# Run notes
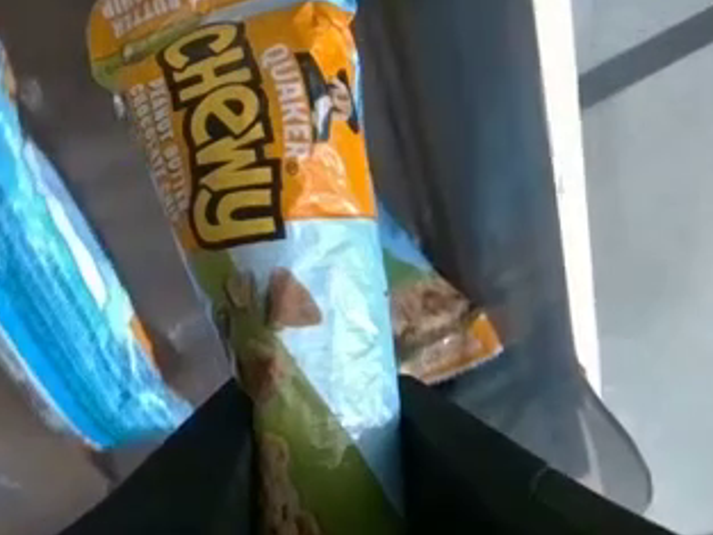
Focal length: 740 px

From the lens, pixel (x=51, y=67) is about 150 millimetres away.
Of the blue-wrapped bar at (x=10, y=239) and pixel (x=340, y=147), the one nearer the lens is pixel (x=340, y=147).
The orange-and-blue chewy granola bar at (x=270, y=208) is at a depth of 88 millimetres.
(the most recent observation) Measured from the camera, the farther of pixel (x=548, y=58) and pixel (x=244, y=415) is pixel (x=548, y=58).
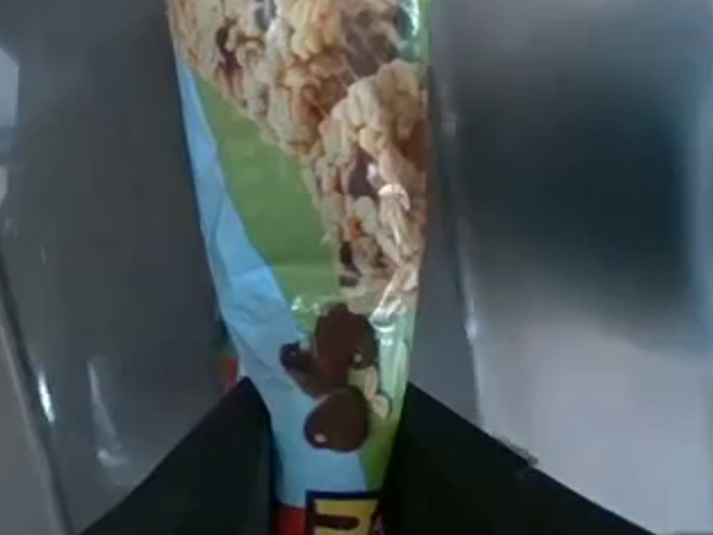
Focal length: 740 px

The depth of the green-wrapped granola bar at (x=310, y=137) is 79 millimetres.
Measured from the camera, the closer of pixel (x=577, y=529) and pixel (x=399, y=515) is pixel (x=577, y=529).
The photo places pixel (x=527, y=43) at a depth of 214 millimetres.
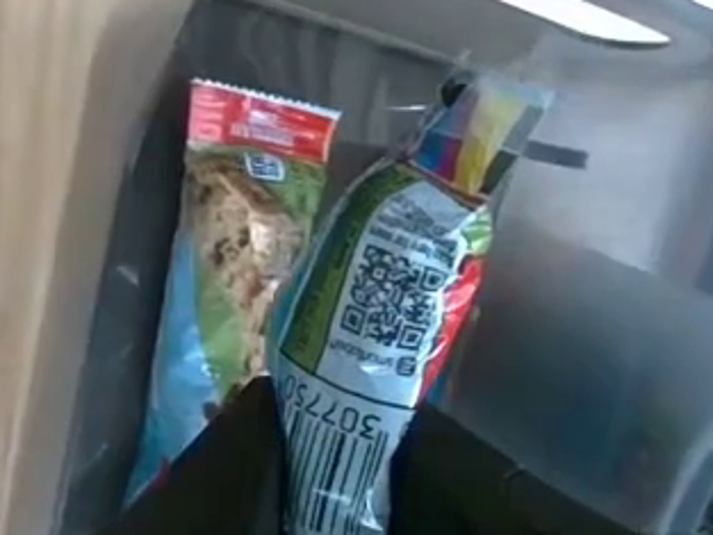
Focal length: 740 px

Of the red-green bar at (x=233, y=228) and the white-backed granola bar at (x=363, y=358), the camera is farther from the red-green bar.
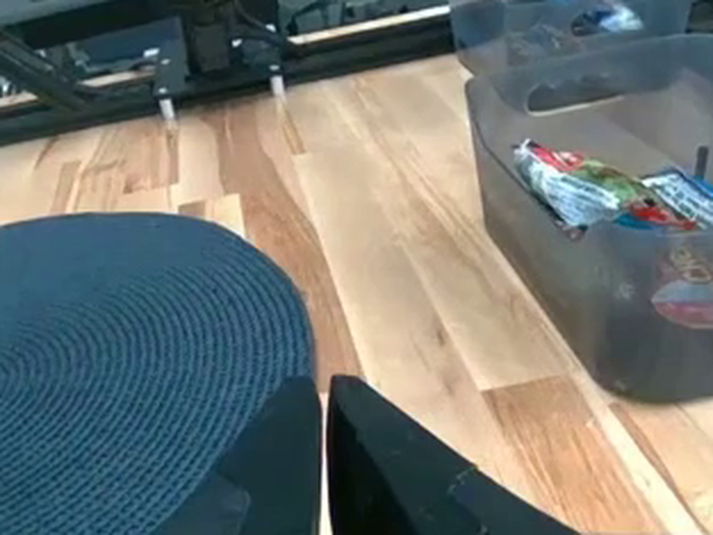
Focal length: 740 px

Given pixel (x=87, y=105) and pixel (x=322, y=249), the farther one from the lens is pixel (x=87, y=105).
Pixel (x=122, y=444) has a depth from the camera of 301 millimetres.
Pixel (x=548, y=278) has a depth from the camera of 350 millimetres.
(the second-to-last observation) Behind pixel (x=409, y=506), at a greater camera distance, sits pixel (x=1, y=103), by 69 millimetres.
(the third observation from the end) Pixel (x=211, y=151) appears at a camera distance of 82 millimetres.
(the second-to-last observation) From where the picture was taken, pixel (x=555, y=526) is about 65 millimetres away.
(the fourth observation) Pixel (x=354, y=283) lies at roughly 404 millimetres from the camera.
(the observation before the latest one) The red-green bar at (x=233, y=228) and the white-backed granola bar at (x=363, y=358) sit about 72 millimetres from each other.
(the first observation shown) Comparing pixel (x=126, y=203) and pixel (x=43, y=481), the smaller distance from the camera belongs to pixel (x=126, y=203).
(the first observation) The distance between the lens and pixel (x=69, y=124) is 158 millimetres.
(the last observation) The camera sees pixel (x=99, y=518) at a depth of 265 millimetres.
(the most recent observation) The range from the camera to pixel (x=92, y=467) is 291 millimetres.
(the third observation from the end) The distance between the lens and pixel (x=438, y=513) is 74 millimetres.
